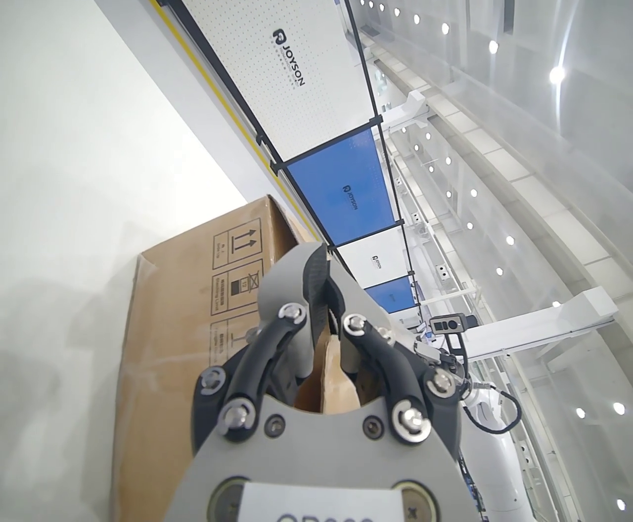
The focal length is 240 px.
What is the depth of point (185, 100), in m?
1.40
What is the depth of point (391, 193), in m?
2.81
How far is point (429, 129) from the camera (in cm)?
894.4
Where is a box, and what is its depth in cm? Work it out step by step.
Location: (194, 299)
Opposite edges: (113, 458), (248, 204)
Apparent size = sqrt((248 - 113)^2 + (458 - 204)^2) = 288 px
Physical size ≈ 22.3 cm
Depth = focal length * physical size / apparent size = 240 * 22.3 / 288 = 18.6 cm
